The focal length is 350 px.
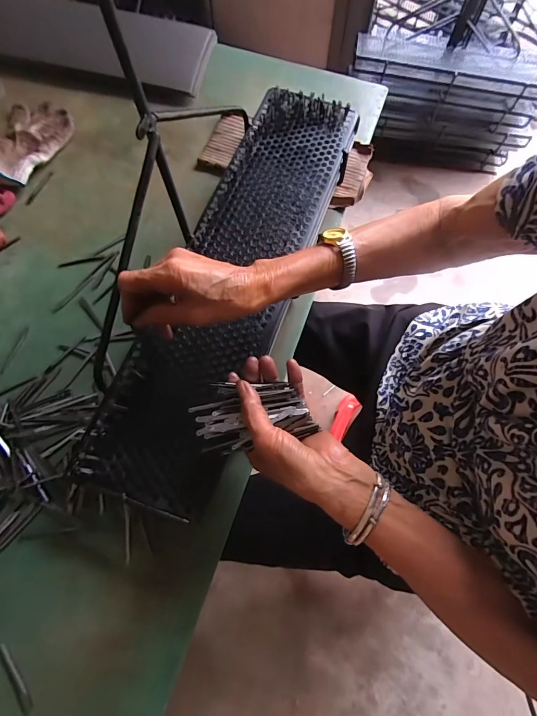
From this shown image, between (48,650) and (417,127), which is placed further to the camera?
(417,127)

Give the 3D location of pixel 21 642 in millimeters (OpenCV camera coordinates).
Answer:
(-251, 290, 365)

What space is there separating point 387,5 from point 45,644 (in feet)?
7.569

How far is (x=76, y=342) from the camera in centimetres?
47.9

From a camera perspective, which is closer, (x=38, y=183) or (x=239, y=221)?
(x=239, y=221)

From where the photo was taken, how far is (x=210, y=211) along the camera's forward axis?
473 mm

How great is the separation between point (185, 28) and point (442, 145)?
1.042 m

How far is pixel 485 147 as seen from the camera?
1.292 m

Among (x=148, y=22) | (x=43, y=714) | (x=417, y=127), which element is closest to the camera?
(x=43, y=714)

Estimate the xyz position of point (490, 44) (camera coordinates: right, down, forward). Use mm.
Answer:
(815, -1148, 1283)

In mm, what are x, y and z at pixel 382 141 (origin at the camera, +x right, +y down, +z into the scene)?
(425, -804, 1316)

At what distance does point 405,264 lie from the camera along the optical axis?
390 mm

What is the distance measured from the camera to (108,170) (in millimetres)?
595

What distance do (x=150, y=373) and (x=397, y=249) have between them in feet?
0.982

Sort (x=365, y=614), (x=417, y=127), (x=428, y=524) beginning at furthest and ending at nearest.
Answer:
1. (x=417, y=127)
2. (x=365, y=614)
3. (x=428, y=524)

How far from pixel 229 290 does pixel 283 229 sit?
0.185 m

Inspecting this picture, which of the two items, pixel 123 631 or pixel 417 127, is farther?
pixel 417 127

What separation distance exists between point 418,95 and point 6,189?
1.225 m

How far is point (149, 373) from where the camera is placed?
396mm

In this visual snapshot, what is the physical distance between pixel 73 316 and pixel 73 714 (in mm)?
429

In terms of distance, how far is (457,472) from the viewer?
337mm

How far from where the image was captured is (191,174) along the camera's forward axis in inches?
23.38

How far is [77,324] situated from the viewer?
48.7cm
